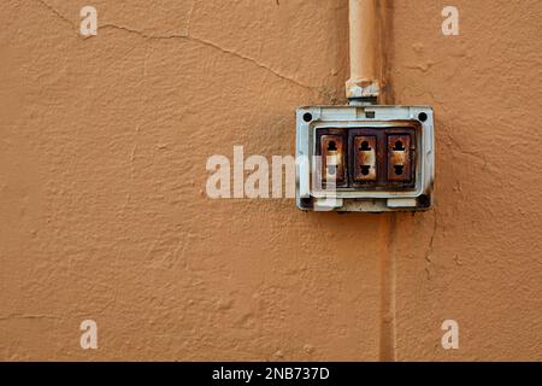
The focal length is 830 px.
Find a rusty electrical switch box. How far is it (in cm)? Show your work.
Location: (365, 158)
Edge pixels: (298, 157), (432, 158)
Size in pixels = sqrt((432 - 298)^2 + (158 - 157)^2) = 134 px
Real size ≈ 12.3 cm
Distance = focal length * real size / size in pixels = 830 * 12.3 / 134 = 76.2 cm
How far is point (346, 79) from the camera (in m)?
0.792
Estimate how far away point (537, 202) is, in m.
0.789
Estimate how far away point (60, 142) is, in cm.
80.4
